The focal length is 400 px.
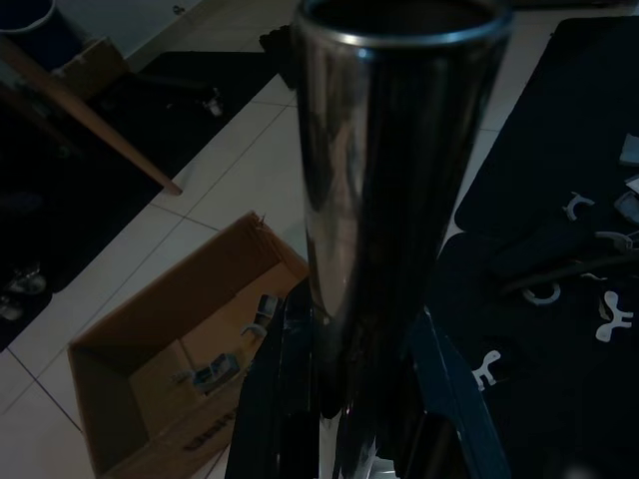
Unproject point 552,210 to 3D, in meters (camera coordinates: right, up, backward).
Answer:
(0.427, 0.064, -0.729)

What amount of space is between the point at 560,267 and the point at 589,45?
678 millimetres

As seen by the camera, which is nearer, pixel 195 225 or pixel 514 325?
pixel 514 325

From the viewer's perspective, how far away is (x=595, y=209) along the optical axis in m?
0.701

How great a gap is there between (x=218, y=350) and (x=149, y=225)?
19.12 inches

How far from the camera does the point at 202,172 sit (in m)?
1.145

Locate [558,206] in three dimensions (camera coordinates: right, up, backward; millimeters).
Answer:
(439, 72, -730)

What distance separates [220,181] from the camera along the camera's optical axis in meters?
1.093

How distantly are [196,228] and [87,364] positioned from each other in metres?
0.415

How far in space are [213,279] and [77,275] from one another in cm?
49.8

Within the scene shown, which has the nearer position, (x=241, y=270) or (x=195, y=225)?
(x=241, y=270)

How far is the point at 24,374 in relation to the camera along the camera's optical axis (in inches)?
34.79

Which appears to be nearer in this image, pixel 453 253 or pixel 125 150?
pixel 453 253

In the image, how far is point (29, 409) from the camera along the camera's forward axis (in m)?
0.825

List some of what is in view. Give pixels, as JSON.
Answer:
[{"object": "shiny tube", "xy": [389, 180]}]

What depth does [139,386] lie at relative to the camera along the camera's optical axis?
76.7 cm

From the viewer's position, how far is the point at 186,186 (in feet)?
3.700

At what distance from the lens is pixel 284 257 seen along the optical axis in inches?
30.60
